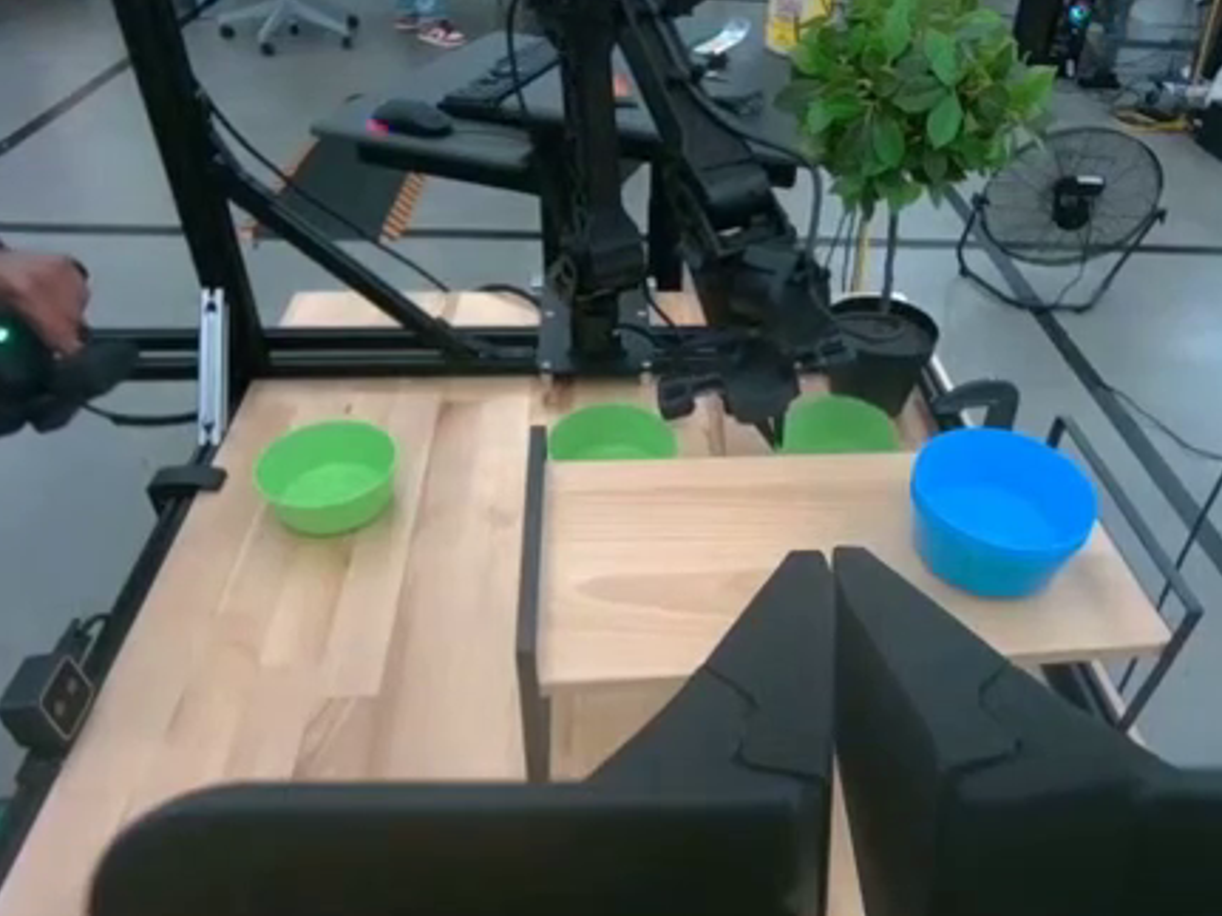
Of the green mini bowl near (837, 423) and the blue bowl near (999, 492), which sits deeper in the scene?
the green mini bowl
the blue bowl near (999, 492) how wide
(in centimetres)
~11.3 cm
